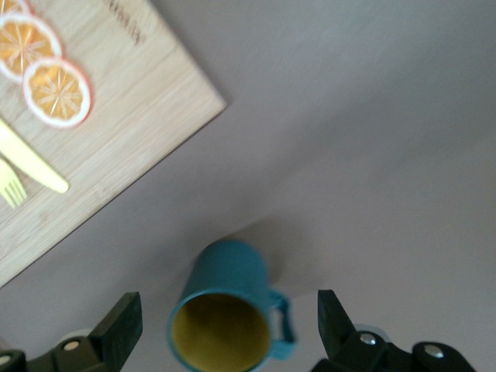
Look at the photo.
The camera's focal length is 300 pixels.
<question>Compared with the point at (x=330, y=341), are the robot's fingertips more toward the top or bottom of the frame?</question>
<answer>The robot's fingertips are nearer the top of the frame than the point at (x=330, y=341).</answer>
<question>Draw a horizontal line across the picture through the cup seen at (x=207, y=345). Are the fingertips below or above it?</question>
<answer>The fingertips appear above the cup seen at (x=207, y=345) in the picture.</answer>
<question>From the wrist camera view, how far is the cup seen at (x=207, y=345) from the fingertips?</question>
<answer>11.1 cm in a straight line.</answer>
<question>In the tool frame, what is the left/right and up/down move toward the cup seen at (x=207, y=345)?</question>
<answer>Go 2.4 cm left and 8.0 cm down.</answer>
